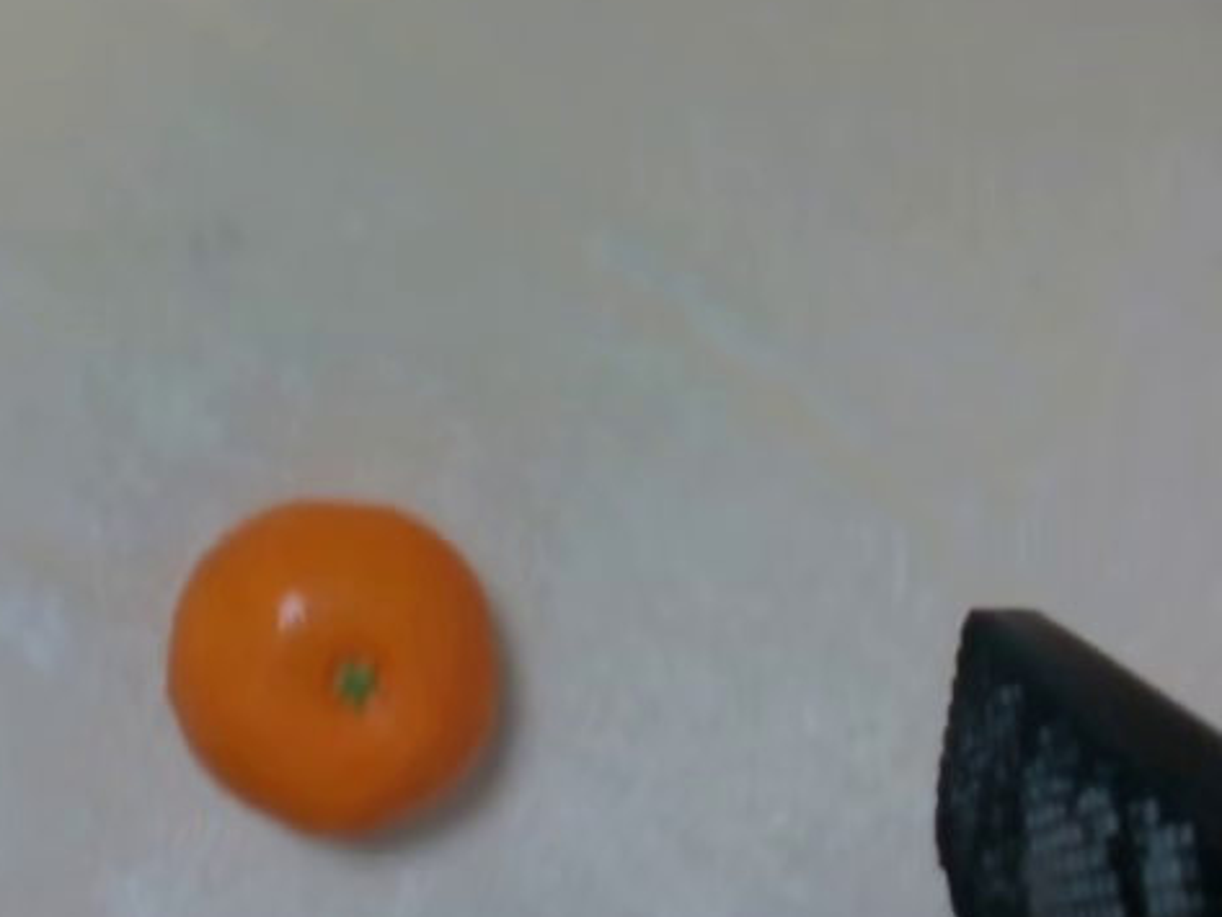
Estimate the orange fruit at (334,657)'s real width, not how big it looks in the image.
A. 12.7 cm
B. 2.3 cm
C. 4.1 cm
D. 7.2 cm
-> D
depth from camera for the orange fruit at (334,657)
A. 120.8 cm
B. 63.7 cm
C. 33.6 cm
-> C
